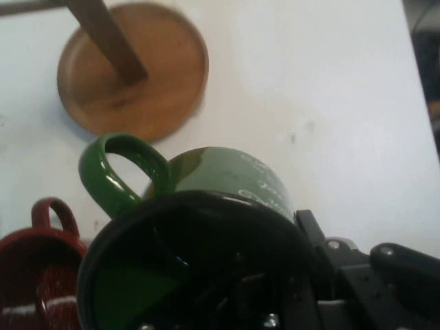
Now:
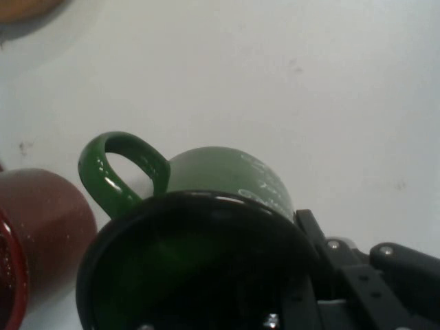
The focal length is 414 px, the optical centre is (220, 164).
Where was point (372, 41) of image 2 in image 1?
[350, 218]
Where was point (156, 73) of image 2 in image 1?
hidden
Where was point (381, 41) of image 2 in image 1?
[356, 220]
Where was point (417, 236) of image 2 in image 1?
out of view
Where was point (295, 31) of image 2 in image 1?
[302, 197]
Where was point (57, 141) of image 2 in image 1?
hidden
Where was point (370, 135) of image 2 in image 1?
hidden
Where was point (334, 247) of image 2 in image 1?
on the gripper
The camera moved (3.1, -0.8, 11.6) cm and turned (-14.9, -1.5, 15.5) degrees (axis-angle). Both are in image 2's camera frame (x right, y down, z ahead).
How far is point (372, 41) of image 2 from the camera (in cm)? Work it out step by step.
Same point in image 1: (350, 218)
Lens distortion: small
Without the rotation = (350, 218) rotated by (14.9, 1.5, -15.5) degrees = (359, 72)
Parallax in y = 72 - 41 = 31 px
Pixels from centre = 72 - 164 = -92 px
Depth = (focal length × move down - pixels from centre × move ahead) / parallax = (414 × (-0.8) - (-92) × 11.6) / 31 = (-331.2 - (-1067.2)) / 31 = 736 / 31 = 23.7 cm
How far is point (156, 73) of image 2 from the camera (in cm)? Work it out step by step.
Same point in image 1: hidden, so can't triangulate
Depth ≈ 26.4 cm
